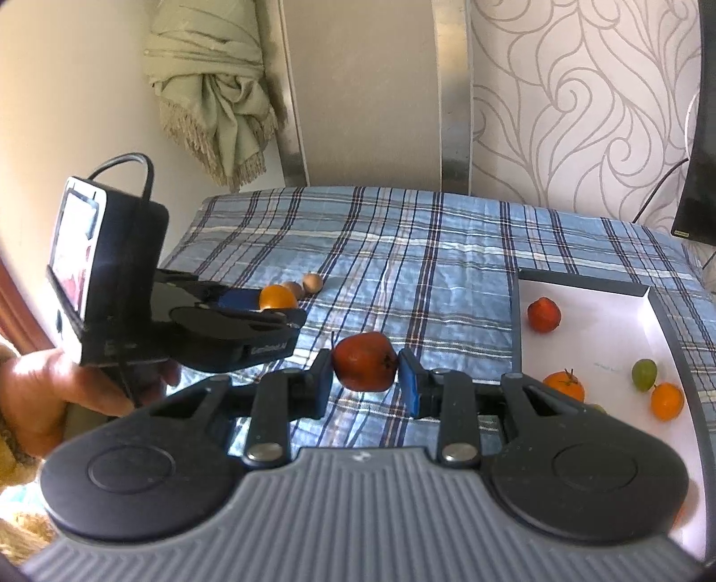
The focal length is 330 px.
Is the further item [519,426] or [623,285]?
[623,285]

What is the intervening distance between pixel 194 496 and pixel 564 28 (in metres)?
0.702

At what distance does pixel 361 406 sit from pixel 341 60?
0.567m

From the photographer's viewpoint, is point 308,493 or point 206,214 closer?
point 308,493

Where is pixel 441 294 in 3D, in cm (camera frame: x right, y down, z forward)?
(8.6, 2.2, 35.9)

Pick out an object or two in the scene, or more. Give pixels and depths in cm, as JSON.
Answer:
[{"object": "red fruit", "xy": [365, 361], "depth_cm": 12.9}]

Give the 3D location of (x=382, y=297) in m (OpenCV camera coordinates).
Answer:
(0.021, 0.024, 0.367)

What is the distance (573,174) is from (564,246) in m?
0.242

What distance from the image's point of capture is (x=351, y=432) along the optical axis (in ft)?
0.765

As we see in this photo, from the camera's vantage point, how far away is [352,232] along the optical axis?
0.485 metres

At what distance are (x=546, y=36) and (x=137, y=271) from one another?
2.178 feet

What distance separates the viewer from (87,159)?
39.0cm

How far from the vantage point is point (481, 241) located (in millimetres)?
441

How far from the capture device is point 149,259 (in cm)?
11.8

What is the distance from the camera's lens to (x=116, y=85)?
0.395 meters

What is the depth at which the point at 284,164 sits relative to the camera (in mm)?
674

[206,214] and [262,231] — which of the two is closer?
[262,231]

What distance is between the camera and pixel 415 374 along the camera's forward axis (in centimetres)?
10.3
